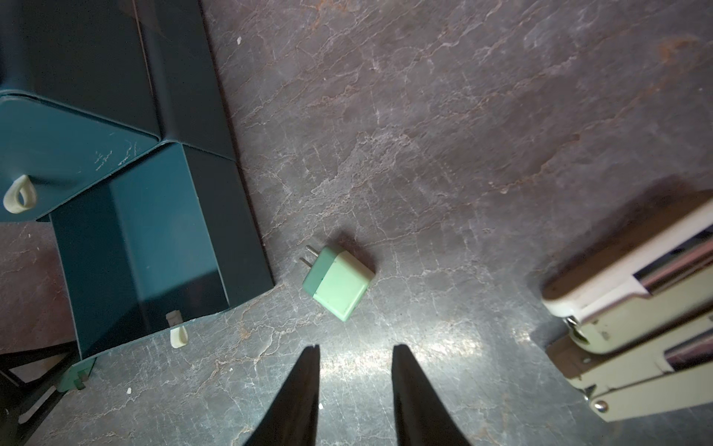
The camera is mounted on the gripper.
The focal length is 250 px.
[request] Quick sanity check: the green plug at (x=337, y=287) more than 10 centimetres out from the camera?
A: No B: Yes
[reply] B
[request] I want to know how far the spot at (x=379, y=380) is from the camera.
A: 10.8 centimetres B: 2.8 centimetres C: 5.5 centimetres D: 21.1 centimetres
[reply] D
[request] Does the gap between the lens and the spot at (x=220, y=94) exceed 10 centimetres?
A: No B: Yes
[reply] B
